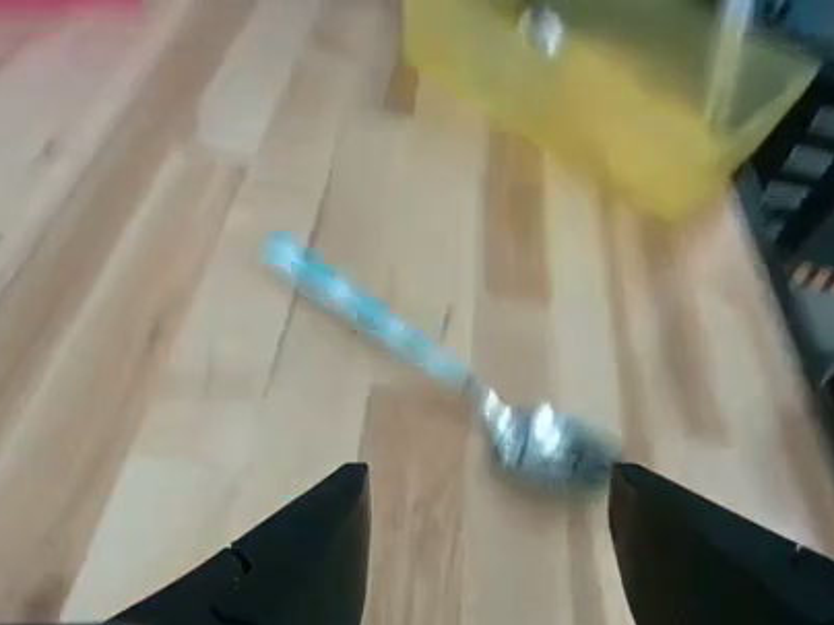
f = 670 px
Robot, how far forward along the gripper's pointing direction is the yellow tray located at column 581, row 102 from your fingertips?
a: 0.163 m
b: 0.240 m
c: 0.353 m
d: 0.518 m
c
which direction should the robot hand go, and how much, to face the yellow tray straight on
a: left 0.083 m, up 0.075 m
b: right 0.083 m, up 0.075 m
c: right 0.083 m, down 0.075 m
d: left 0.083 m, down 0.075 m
b
